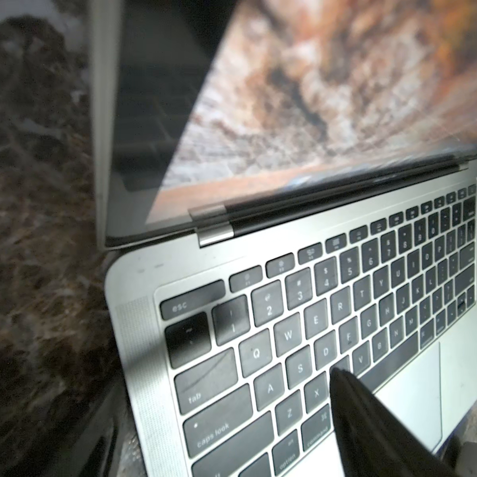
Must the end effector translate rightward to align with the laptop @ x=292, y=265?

yes

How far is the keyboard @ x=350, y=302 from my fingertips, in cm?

8.8cm

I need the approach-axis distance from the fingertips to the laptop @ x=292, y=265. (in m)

0.043m

